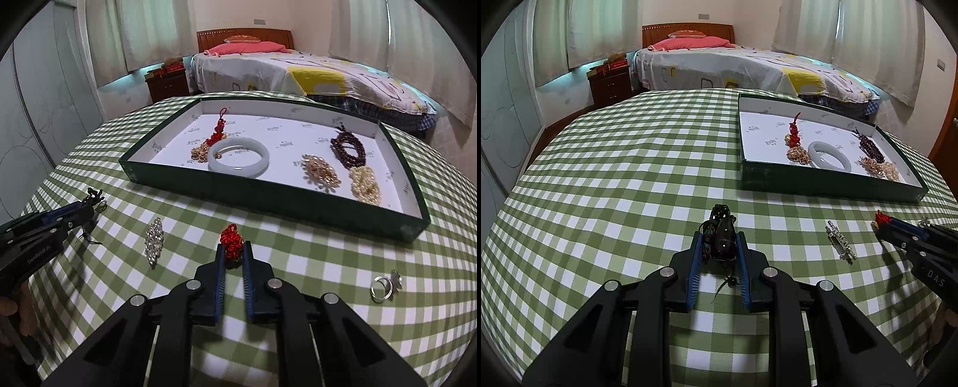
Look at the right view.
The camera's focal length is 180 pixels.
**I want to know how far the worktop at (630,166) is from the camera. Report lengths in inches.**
8 in

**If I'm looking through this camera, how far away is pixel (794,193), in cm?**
18 cm

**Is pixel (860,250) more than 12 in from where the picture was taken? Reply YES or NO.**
NO

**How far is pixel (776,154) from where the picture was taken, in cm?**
22 cm

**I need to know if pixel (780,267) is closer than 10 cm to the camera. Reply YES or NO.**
NO

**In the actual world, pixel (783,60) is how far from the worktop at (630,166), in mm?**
975 mm

